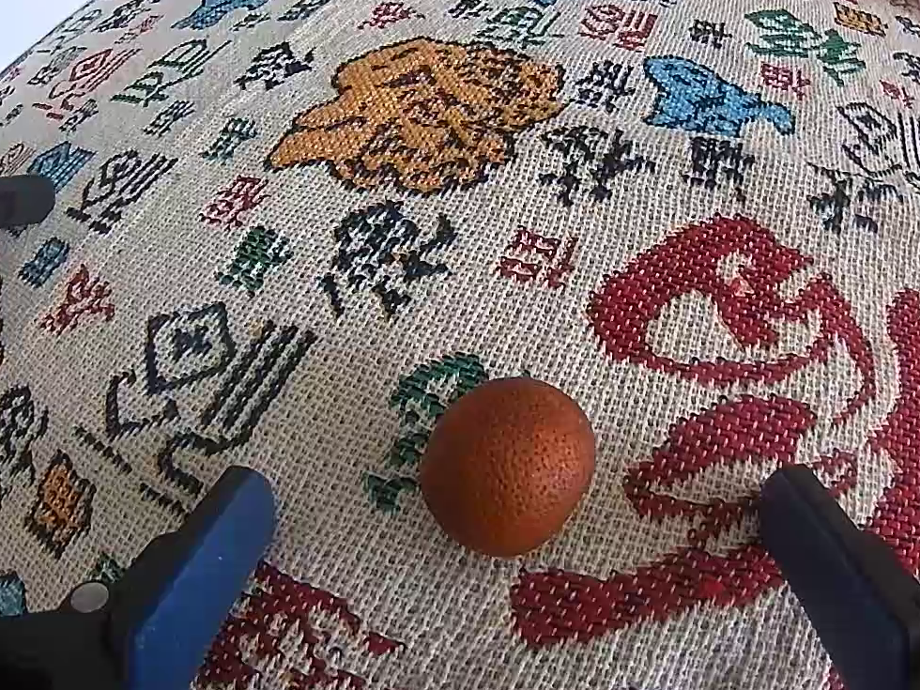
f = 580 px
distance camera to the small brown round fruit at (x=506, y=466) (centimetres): 8.9
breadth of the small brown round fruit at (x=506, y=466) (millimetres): 27
